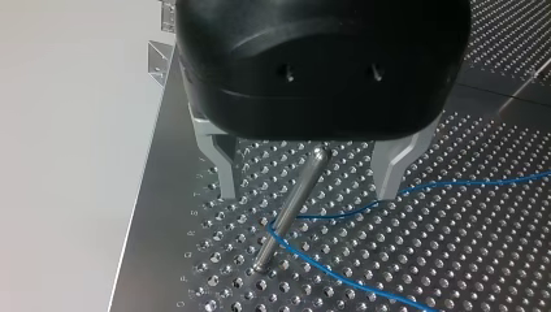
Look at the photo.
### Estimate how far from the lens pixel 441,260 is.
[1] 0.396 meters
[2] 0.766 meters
[1] 0.396 meters

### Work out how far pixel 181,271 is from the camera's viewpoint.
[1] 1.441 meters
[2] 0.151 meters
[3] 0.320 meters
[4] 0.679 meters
[3] 0.320 meters

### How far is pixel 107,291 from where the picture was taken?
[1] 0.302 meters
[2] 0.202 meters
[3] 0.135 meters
[1] 0.302 meters

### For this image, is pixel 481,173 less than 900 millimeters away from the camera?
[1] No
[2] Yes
[2] Yes

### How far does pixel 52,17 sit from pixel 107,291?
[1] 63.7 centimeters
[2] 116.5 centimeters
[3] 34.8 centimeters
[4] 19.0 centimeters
[3] 34.8 centimeters

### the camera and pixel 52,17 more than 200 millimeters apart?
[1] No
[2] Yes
[2] Yes

